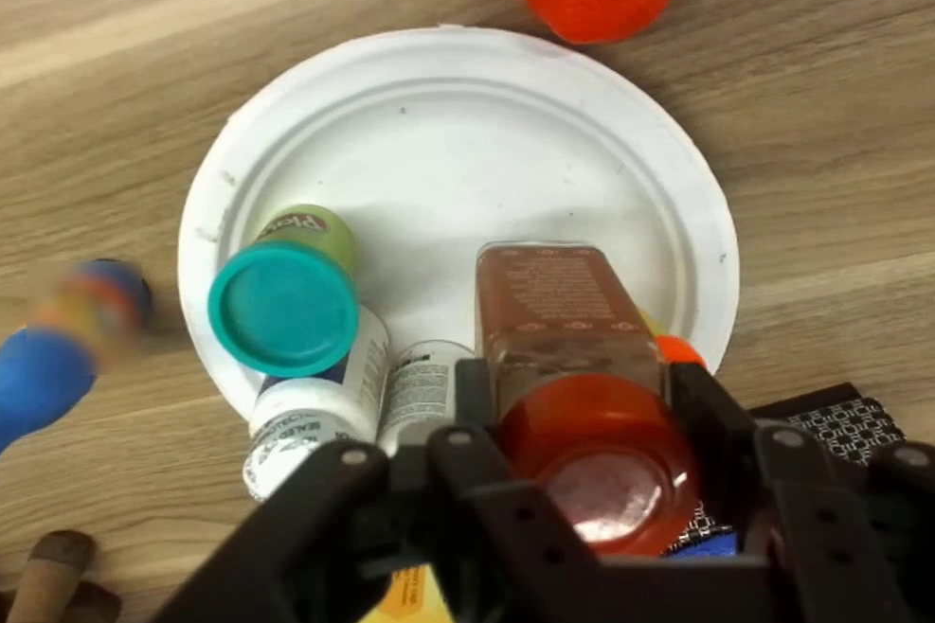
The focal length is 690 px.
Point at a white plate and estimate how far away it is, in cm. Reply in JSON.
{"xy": [462, 134], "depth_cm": 25.5}
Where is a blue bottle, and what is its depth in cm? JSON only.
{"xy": [83, 329], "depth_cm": 25.5}
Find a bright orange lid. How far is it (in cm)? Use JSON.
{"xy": [592, 442], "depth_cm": 13.2}
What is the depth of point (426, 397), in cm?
27.3
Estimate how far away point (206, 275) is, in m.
0.269
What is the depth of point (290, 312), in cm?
23.8
